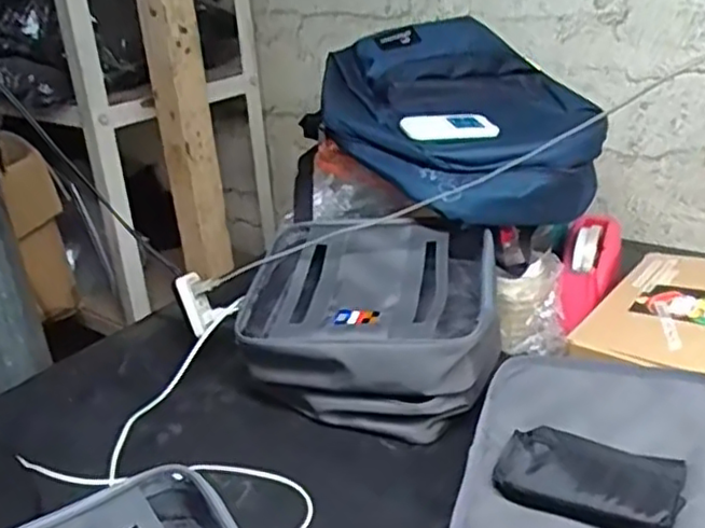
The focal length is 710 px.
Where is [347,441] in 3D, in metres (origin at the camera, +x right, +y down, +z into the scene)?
(-0.005, 0.191, 0.766)

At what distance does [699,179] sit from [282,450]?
791mm

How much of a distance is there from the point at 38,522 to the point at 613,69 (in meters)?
1.035

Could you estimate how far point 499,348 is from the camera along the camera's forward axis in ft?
2.855

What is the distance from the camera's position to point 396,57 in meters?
1.013

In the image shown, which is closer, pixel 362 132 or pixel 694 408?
pixel 694 408

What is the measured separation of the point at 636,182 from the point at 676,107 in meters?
0.137

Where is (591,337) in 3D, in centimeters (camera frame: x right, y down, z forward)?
(26.9, 8.3, 79.9)

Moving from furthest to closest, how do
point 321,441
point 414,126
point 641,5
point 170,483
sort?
1. point 641,5
2. point 414,126
3. point 321,441
4. point 170,483

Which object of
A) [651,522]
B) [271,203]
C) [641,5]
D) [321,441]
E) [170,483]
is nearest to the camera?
[651,522]

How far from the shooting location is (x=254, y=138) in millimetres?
1635

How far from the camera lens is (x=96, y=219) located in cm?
165.7

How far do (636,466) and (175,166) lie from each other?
936 mm

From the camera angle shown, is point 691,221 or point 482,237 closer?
point 482,237

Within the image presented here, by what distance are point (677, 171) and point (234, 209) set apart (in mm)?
1095

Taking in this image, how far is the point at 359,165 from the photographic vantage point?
0.915 m

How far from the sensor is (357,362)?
0.734 m

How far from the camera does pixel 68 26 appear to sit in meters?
1.213

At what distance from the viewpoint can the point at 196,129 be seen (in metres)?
1.223

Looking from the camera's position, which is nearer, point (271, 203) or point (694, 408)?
point (694, 408)

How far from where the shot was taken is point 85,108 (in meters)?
1.267

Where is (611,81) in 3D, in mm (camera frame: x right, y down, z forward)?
(424, -299, 1161)

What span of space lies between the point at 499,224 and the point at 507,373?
19.8 centimetres
